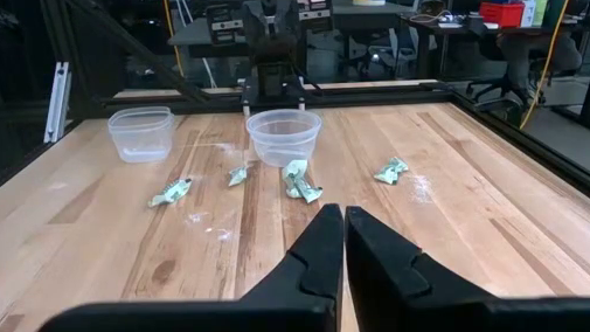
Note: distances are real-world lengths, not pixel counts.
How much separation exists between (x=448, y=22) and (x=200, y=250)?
7.377ft

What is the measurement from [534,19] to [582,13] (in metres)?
0.502

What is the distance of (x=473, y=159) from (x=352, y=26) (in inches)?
29.57

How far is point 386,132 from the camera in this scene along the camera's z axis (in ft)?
1.988

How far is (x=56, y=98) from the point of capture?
0.648m

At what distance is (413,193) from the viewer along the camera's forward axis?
1.437 ft

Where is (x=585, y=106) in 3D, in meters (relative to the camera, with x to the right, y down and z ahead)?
(2.043, -0.414, 2.540)

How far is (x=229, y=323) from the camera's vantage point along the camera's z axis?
0.036m

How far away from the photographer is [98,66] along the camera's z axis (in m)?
0.731

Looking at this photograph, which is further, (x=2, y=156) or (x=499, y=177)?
(x=2, y=156)

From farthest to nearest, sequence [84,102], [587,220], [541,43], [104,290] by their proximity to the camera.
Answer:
1. [541,43]
2. [84,102]
3. [587,220]
4. [104,290]

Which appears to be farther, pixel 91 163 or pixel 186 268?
pixel 91 163

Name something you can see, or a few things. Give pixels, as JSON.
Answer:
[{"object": "clear cup", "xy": [283, 136]}]

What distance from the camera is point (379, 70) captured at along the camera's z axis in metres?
3.050

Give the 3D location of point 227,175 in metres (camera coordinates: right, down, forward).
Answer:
(-0.087, 0.013, 0.499)

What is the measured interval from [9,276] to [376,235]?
15.14 inches

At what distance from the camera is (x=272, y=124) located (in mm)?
543

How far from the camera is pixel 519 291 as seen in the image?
0.300m
